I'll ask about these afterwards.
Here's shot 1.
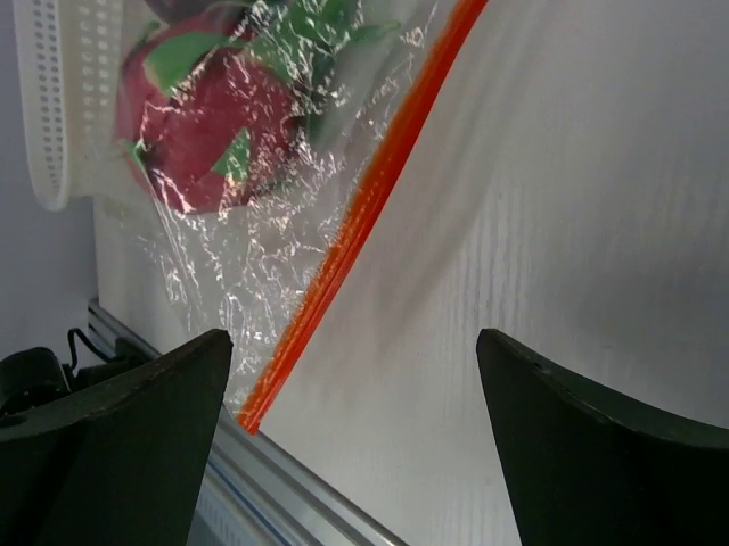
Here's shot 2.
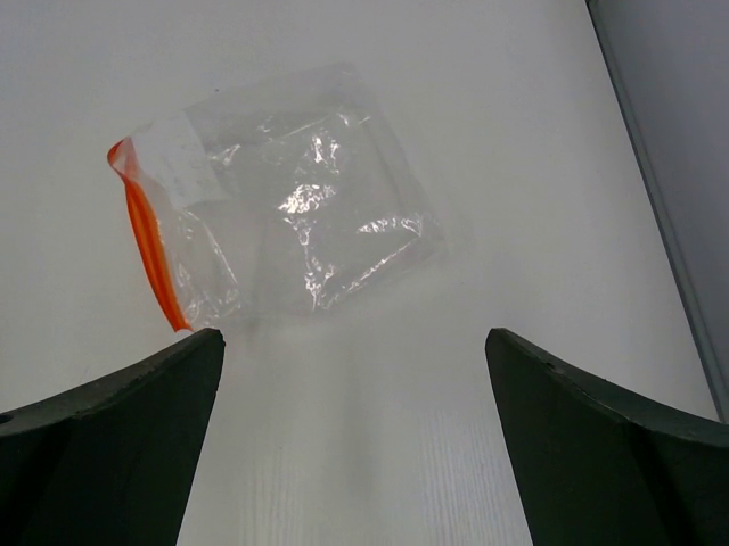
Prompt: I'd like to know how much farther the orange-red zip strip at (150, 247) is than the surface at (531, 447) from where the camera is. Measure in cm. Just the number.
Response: 22.5

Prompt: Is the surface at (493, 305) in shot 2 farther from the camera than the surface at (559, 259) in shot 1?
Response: yes

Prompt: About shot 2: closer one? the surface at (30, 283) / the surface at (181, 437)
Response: surface at (181, 437)

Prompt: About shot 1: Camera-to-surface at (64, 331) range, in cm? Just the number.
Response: 73.5

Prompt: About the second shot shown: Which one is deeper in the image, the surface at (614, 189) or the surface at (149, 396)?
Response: surface at (614, 189)

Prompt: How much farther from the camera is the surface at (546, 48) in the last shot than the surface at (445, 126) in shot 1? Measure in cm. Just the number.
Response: 34.5

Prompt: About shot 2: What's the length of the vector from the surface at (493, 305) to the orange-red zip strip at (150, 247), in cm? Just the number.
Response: 29.1

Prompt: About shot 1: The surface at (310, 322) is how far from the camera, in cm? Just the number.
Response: 20.2

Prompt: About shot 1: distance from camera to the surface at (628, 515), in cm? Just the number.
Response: 6.7

